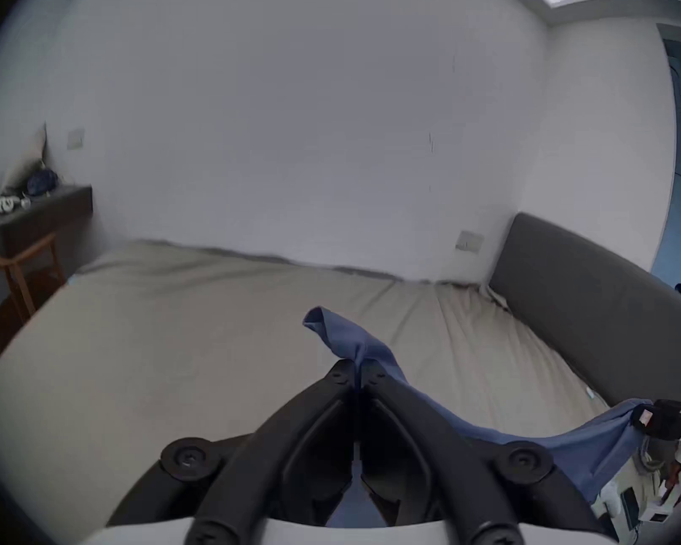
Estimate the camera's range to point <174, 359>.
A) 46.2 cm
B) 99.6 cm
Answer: A)
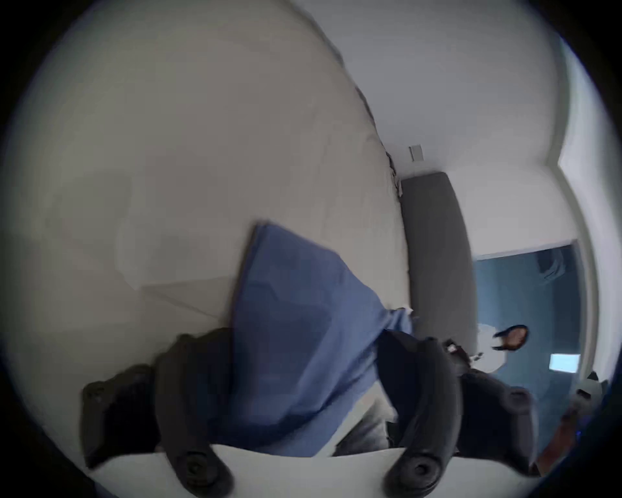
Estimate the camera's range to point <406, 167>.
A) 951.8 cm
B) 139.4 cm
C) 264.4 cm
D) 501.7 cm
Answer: B)
